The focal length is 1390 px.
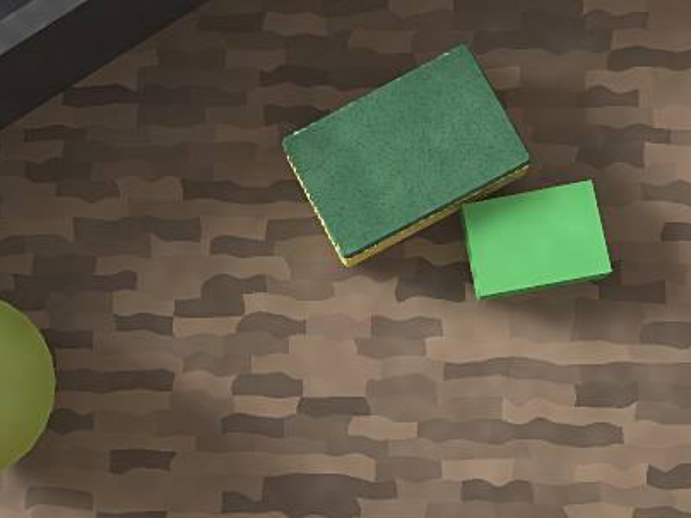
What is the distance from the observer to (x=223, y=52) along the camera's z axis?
0.62 metres

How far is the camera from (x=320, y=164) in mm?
582

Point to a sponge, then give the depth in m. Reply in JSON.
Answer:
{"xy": [407, 154], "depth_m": 0.581}

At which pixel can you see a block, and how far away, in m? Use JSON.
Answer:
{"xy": [534, 240], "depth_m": 0.584}

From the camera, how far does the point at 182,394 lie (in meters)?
0.60

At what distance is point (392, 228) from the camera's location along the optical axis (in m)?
0.58
